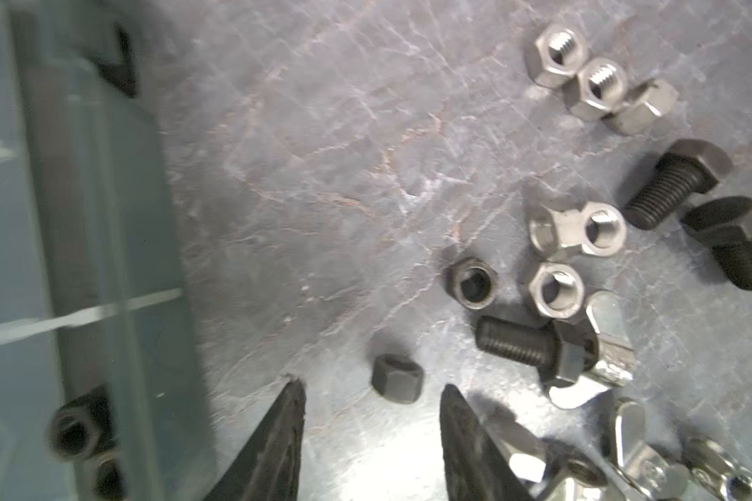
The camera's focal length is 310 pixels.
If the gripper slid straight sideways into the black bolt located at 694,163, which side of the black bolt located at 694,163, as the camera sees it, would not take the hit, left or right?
right
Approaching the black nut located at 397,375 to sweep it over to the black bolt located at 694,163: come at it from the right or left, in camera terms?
left
